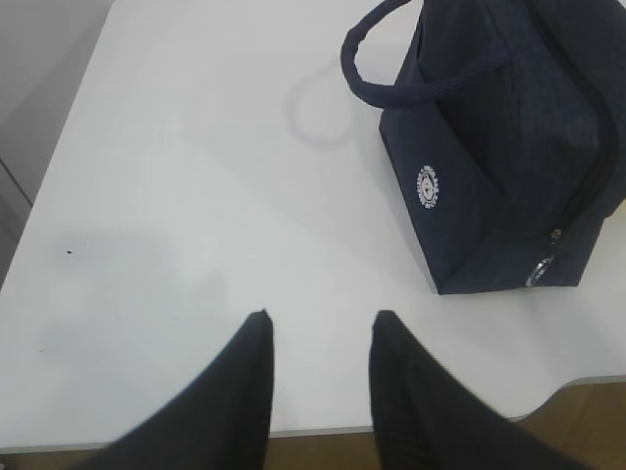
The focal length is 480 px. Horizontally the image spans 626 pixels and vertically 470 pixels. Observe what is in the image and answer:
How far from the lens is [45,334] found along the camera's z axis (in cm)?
36.9

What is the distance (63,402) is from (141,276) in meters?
0.105

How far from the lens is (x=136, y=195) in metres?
0.448

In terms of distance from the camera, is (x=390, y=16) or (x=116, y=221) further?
(x=390, y=16)

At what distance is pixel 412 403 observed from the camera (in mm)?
79

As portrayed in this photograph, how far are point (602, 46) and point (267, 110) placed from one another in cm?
31.8

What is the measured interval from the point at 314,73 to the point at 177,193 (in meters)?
0.223

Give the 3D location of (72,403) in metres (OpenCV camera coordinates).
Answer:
(-0.165, 0.116, 0.339)

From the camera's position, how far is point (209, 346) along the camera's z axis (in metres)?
0.361

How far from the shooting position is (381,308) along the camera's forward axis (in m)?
0.378

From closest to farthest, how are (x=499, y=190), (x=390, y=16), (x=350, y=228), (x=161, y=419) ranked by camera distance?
(x=161, y=419)
(x=499, y=190)
(x=350, y=228)
(x=390, y=16)

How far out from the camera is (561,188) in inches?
10.99

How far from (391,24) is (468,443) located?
24.43 inches

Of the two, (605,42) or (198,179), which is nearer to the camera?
(605,42)

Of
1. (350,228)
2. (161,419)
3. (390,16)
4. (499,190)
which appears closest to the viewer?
(161,419)

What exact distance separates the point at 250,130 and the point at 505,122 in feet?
0.953

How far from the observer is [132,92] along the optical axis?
53.6cm

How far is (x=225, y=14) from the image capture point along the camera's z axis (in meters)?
0.628

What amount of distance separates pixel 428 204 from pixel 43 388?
308mm

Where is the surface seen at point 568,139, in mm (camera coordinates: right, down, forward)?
(137, -51, 259)

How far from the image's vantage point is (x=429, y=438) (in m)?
0.070

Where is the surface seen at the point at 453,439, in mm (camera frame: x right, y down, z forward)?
(20, 28, 69)

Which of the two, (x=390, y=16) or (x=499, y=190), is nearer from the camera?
(x=499, y=190)
